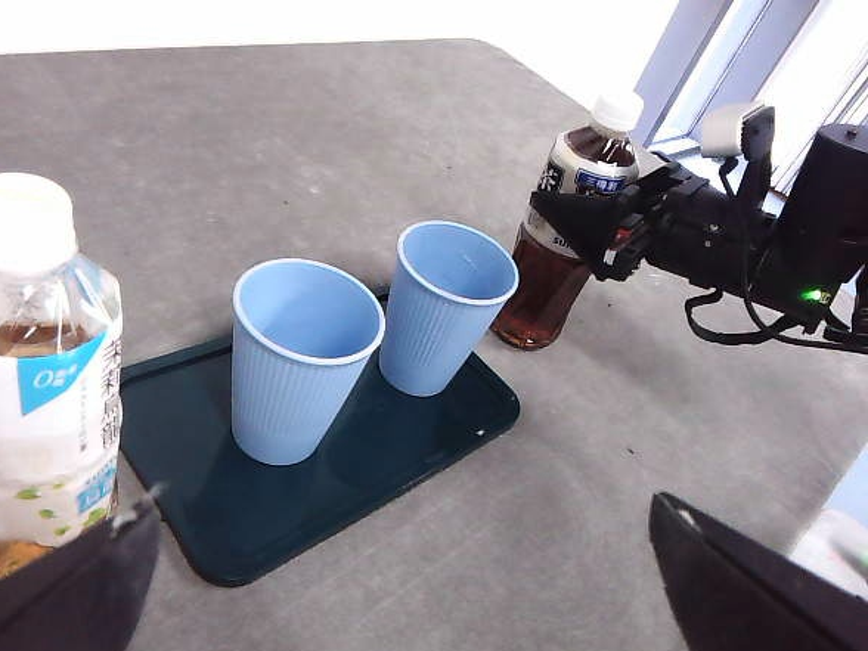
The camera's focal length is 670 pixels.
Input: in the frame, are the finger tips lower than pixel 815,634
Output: No
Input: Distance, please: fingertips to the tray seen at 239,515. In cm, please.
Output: About 29 cm
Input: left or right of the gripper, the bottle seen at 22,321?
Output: Left
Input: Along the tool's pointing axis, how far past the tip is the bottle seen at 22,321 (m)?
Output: About 0.10 m
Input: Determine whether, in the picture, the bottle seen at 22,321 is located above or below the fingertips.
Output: Above
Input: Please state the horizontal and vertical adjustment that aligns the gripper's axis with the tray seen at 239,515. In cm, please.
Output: 10 cm left; 15 cm down
